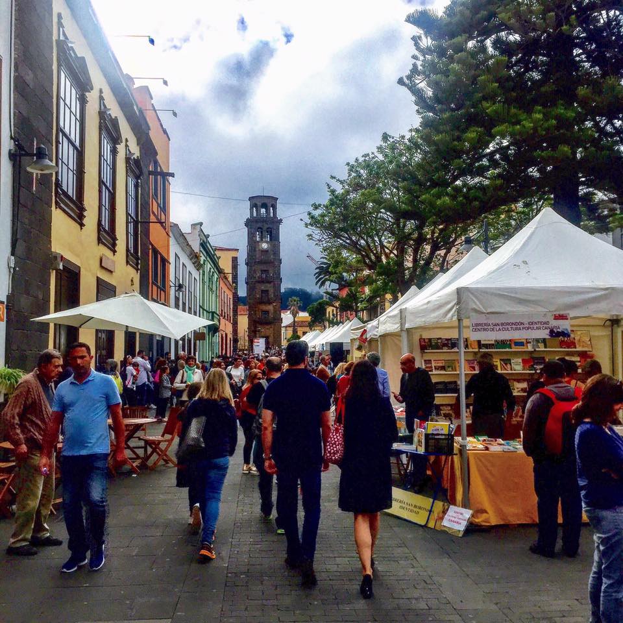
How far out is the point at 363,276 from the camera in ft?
110

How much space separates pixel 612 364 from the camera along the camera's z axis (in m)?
11.6

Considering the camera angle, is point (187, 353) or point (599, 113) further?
point (187, 353)

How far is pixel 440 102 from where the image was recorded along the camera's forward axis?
16.3 m

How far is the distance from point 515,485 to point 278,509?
2823mm

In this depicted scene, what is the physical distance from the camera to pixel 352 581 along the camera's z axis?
5.23 m

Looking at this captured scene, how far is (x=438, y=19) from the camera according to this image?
16.2m

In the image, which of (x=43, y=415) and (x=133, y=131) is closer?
(x=43, y=415)

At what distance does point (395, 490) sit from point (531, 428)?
227cm

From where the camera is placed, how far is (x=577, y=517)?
5.86 meters

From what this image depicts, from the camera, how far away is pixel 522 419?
11227mm

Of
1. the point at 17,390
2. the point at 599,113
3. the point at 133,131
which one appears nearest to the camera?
the point at 17,390

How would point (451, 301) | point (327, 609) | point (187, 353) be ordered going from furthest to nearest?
point (187, 353) > point (451, 301) > point (327, 609)

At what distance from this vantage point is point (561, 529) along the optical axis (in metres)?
6.91

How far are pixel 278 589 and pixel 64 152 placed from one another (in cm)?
1160

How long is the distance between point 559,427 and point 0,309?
26.3ft

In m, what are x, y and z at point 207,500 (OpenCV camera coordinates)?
(-0.97, 1.75, 5.97)

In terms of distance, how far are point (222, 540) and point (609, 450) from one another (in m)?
3.94

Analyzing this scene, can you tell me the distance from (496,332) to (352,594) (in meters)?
3.36

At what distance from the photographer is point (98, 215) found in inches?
669

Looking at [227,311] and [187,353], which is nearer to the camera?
[187,353]

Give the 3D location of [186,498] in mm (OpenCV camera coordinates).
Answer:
(-1631, 2436, 8391)

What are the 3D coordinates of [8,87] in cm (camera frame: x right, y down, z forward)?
(-476, -352, 1009)
